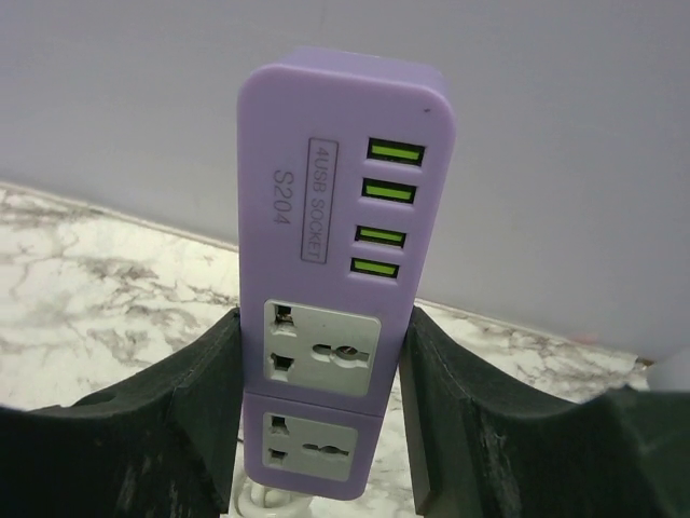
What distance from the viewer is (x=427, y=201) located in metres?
0.101

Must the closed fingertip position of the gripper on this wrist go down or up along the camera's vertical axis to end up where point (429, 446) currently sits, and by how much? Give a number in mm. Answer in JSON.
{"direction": "down", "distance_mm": 25}

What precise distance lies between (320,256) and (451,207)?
37.7cm

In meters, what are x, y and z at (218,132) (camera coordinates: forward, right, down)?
(0.452, -0.139, -0.139)

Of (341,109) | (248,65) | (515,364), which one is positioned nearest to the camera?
(341,109)

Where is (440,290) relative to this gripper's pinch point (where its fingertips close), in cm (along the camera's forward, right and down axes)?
(43.5, 13.3, 2.0)

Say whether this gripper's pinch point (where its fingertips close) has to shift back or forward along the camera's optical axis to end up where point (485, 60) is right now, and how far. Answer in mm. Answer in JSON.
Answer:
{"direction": "forward", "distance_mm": 187}

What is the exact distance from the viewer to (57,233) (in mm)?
556

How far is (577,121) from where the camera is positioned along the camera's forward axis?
1.175 feet

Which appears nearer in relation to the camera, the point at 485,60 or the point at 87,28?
the point at 485,60

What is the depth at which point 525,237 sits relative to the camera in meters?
0.475

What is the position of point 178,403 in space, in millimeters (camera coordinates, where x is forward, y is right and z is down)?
(80, -33, 27)

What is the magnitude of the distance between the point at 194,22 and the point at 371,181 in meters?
0.349

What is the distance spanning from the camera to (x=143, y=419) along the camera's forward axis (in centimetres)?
6.7

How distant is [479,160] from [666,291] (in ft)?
0.965

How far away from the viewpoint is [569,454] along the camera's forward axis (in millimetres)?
44

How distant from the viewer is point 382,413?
0.463 ft

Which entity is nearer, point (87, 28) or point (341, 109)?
point (341, 109)

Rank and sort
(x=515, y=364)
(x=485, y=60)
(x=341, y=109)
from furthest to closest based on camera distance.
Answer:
(x=515, y=364), (x=485, y=60), (x=341, y=109)

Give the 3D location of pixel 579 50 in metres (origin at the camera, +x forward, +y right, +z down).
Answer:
(0.315, 0.174, -0.160)

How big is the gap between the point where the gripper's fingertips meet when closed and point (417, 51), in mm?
278

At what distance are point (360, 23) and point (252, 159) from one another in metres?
0.289

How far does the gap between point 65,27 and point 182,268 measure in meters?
0.286

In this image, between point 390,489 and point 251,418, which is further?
point 390,489

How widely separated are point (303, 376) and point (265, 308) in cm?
2.8

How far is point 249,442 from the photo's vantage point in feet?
0.509

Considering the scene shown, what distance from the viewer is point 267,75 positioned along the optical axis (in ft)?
0.295
